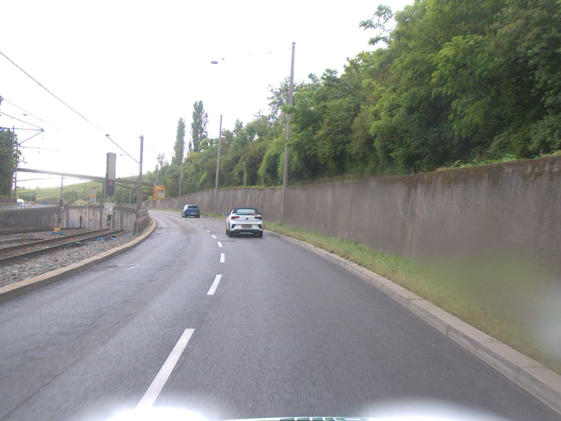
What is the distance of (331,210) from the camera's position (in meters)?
25.0

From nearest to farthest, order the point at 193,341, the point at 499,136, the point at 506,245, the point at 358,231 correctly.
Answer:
the point at 193,341 < the point at 506,245 < the point at 499,136 < the point at 358,231

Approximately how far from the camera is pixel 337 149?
2816 cm

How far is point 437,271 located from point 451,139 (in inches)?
280

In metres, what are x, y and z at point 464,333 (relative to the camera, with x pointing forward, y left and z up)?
(6.61, -2.16, -1.38)

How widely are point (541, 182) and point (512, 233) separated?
3.40 ft

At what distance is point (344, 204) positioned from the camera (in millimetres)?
23031

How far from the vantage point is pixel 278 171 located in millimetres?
40970

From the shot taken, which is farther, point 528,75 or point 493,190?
point 528,75

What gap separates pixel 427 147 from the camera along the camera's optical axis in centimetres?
1733

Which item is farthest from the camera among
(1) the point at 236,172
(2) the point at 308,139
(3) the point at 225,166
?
(3) the point at 225,166

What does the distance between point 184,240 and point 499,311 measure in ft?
65.8

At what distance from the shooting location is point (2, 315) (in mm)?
8303

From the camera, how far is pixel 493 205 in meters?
9.67

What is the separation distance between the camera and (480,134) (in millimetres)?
15188

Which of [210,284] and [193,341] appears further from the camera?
[210,284]

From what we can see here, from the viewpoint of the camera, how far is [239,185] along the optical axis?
66975mm

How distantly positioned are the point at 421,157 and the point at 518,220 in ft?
38.6

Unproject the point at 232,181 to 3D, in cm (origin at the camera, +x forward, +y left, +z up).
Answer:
(6867, 580, 333)

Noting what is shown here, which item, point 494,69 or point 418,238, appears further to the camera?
point 418,238

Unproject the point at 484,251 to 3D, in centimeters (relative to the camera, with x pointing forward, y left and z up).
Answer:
(986, -358, -68)

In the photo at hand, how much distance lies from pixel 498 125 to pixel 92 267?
10862 millimetres

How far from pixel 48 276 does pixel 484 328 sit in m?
8.67
